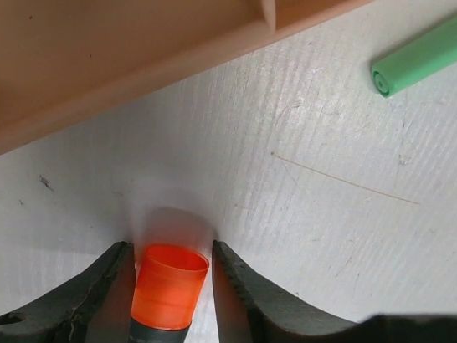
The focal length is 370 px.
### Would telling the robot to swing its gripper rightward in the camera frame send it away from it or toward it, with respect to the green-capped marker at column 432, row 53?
toward it

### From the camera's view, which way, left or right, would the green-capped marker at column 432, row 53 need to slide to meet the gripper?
left

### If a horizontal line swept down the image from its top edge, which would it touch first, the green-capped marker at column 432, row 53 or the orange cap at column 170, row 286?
the green-capped marker

